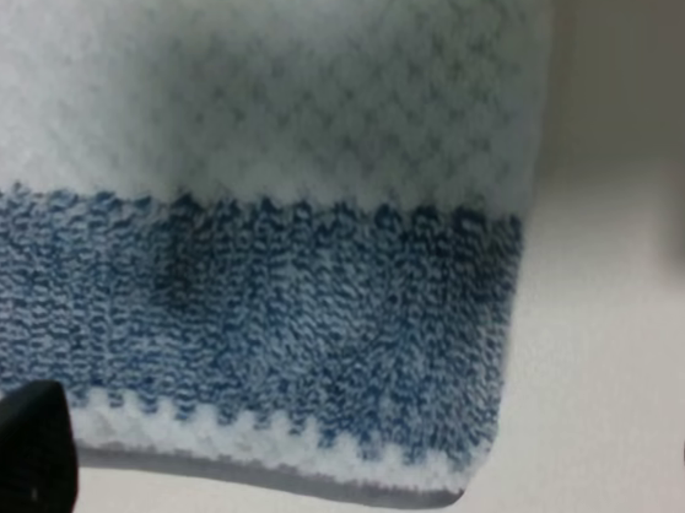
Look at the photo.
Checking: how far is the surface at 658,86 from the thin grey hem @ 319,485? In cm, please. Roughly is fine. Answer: 10 cm
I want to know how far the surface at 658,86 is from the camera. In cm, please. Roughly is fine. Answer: 14 cm
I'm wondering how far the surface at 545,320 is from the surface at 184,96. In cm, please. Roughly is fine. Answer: 9 cm
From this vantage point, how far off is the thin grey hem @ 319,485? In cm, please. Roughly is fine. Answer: 15 cm
